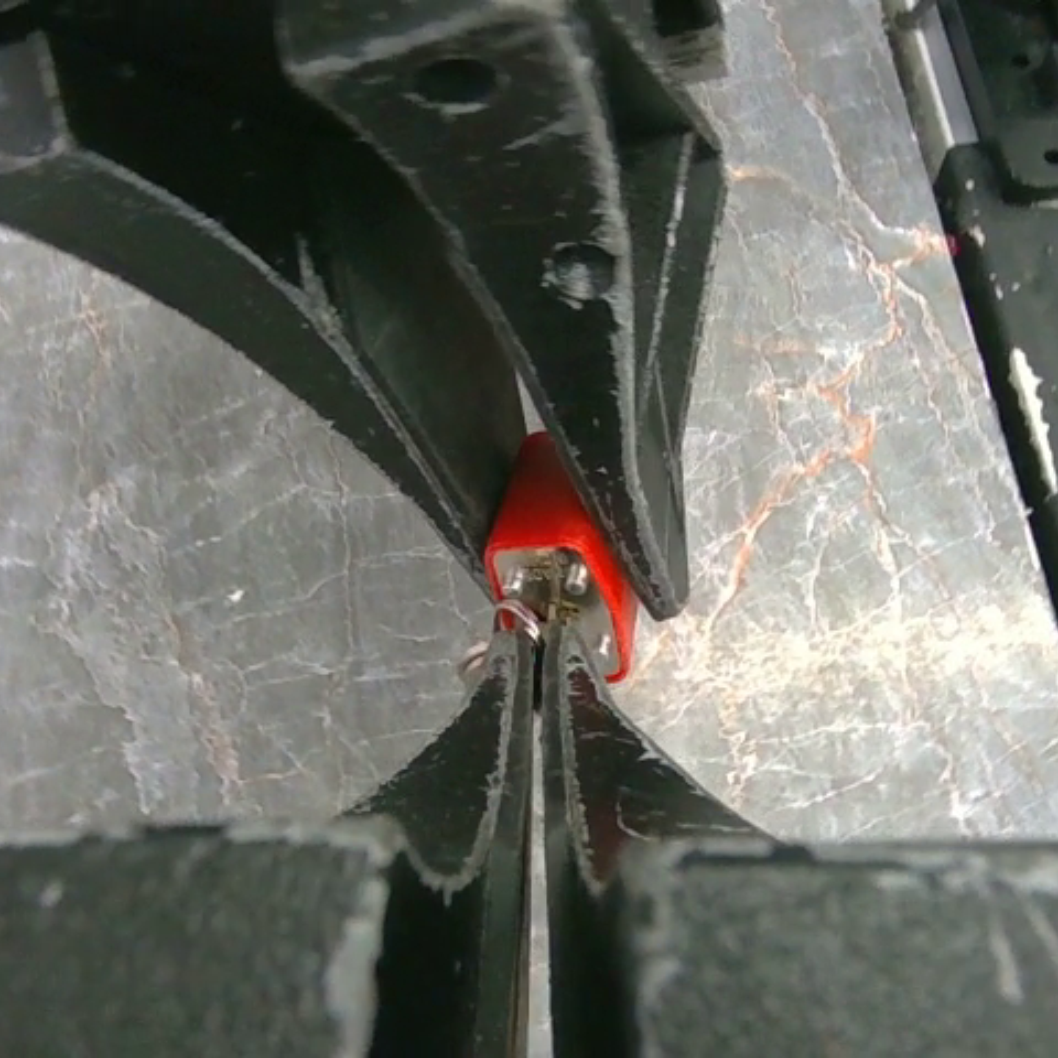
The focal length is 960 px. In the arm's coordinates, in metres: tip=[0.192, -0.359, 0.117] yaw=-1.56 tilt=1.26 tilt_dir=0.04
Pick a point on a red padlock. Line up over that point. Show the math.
Red padlock: pixel (541, 530)
Going straight down, the gripper lands at: (586, 754)
Error right in the image ≈ 0.002 m
Error up in the image ≈ 0.016 m
Image right, in the arm's axes = (cos(yaw), sin(yaw)) = (cos(-1.56), sin(-1.56)) = (0.011, -1.000)
Image up, in the arm's axes = (-sin(yaw), cos(yaw)) = (1.000, 0.011)
Move = error right × image right + error up × image up = 0.002 × (0.011, -1.000) + 0.016 × (1.000, 0.011) = (0.016, -0.002) m
Target = tip + move = (0.192, -0.359) + (0.016, -0.002) = (0.208, -0.361) m
Distance to move = √(0.016² + (-0.002)²) = 0.016 m
Lined up before the move (within 0.02 m)? 0.016 < 0.02, so yes
